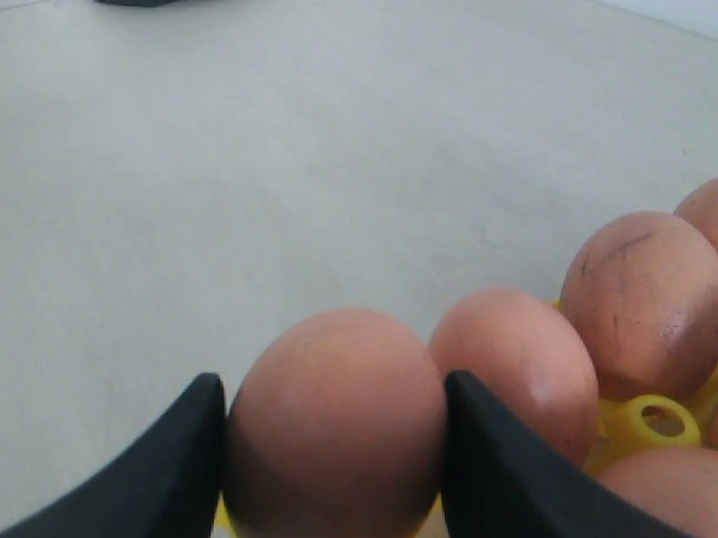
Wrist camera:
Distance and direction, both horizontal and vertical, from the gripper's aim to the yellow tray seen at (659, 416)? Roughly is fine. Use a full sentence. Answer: The end effector points straight at the yellow tray seen at (659, 416) after shifting 8 cm to the right and 1 cm down.
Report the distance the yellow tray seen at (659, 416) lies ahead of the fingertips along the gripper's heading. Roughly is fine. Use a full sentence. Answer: In the gripper's forward direction, the gap from the tips to the yellow tray seen at (659, 416) measures 2 cm.
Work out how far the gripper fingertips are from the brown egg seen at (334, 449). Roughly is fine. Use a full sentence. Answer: The brown egg seen at (334, 449) is located 3 cm from the end effector's fingertips.
